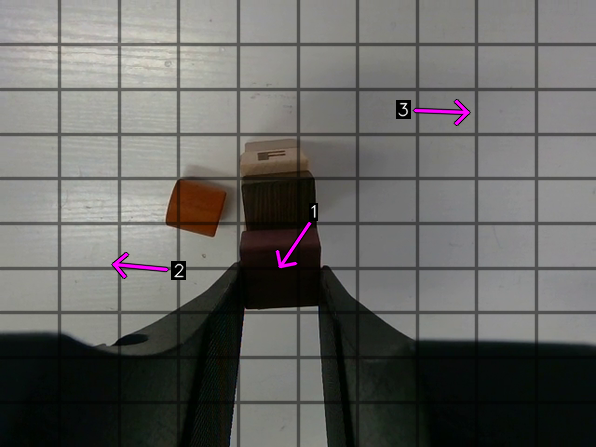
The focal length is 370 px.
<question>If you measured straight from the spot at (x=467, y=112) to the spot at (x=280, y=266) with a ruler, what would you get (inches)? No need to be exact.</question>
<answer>About 7 inches apart.</answer>
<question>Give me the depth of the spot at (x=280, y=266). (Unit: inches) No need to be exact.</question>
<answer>5 inches, roughly.</answer>
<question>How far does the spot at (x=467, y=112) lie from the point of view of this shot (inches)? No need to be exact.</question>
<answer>9 inches from the camera.</answer>
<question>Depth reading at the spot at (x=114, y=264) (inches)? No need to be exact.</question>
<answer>Roughly 10 inches from the viewpoint.</answer>
